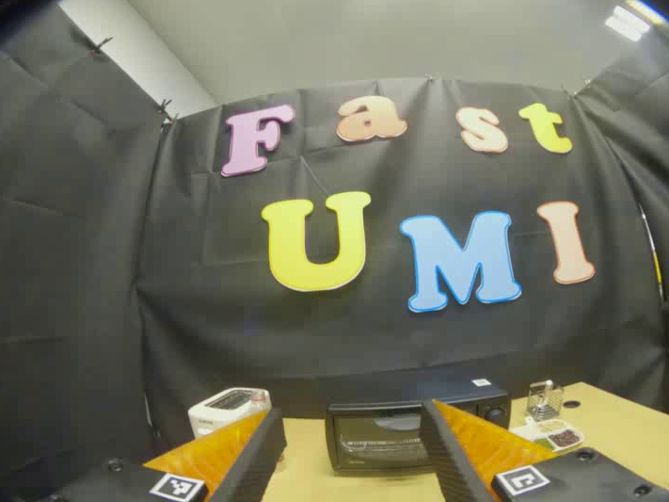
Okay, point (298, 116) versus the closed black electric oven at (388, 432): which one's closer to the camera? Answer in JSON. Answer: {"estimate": "closed black electric oven at (388, 432)"}
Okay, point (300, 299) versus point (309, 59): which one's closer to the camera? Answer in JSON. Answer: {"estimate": "point (300, 299)"}
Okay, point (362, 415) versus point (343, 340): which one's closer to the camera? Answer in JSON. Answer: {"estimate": "point (362, 415)"}
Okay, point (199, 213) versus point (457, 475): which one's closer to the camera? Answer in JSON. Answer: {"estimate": "point (457, 475)"}
